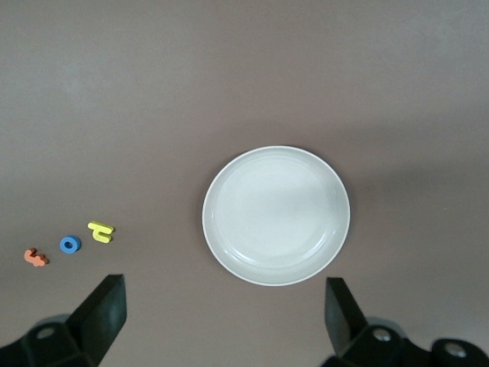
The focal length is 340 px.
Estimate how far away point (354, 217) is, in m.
0.481
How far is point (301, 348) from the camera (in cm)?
52.2
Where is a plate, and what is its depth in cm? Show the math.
Pixel: (277, 209)
Endpoints: (202, 216), (349, 216)
Size in the image = 349 - 202 = 147 px
Physical size: about 19.8 cm
Distance = focal length * physical size / size in the image = 340 * 19.8 / 147 = 45.8 cm
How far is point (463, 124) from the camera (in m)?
0.457
